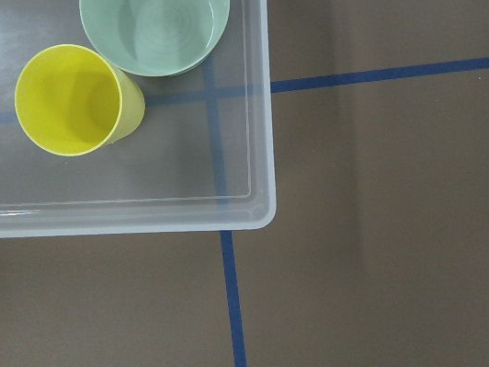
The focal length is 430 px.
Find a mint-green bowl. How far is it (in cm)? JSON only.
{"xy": [155, 13], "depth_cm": 38.3}
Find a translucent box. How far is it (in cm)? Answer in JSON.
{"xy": [266, 155], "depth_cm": 28.7}
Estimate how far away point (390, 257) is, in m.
0.38
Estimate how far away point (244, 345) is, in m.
0.37
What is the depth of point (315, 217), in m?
0.38
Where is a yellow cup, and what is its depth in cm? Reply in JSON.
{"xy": [73, 100], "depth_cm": 36.0}
